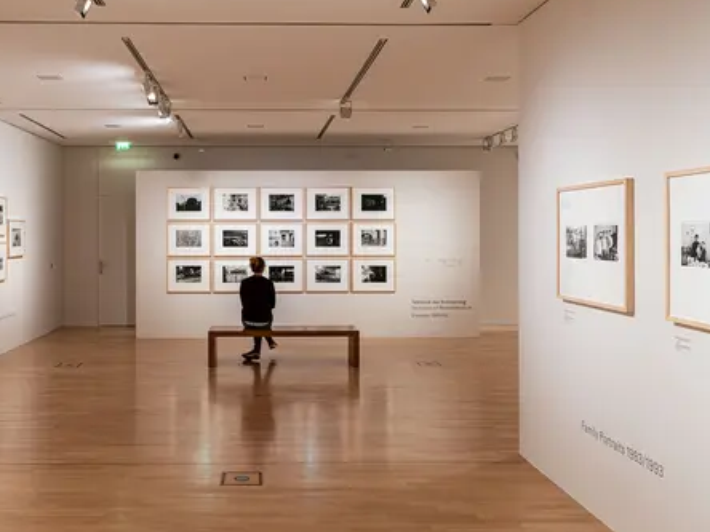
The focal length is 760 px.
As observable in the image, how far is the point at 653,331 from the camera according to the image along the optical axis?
4.74 metres

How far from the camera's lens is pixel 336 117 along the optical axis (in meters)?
12.5

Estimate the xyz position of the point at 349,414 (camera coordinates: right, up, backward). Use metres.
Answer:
(-0.07, -1.62, -8.45)

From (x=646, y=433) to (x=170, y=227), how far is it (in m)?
11.3

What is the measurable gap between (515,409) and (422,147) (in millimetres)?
8935

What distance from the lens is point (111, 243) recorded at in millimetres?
16348

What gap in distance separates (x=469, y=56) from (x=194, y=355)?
6.91 m

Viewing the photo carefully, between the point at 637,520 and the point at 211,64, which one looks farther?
the point at 211,64

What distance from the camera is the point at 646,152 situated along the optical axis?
479cm

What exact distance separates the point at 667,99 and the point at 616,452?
2253 mm

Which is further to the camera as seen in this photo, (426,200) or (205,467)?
(426,200)

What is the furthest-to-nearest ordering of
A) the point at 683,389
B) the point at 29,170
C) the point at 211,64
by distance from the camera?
the point at 29,170
the point at 211,64
the point at 683,389

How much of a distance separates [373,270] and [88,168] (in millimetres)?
6608

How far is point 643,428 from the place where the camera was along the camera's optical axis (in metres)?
4.82

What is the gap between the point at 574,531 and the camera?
205 inches

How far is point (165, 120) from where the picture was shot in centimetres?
1238

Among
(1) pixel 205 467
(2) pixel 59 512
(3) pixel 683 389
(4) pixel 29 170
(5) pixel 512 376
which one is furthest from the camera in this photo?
(4) pixel 29 170

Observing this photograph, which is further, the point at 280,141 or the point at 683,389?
the point at 280,141

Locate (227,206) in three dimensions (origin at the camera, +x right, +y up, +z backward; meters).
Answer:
(-2.48, 1.15, -14.68)

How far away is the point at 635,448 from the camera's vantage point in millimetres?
4919

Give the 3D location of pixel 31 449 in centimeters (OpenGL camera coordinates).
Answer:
(-295, -168, -677)

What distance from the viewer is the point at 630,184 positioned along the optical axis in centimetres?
497

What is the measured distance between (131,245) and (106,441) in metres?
9.94
